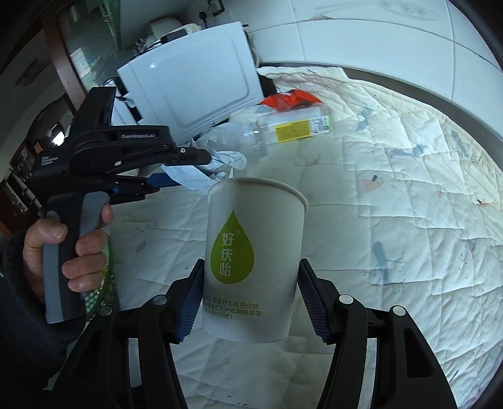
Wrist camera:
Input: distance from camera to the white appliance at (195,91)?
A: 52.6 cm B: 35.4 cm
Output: B
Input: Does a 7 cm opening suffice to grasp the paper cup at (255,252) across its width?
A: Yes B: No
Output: A
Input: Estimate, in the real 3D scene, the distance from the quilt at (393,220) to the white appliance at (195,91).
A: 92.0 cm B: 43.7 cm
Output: B
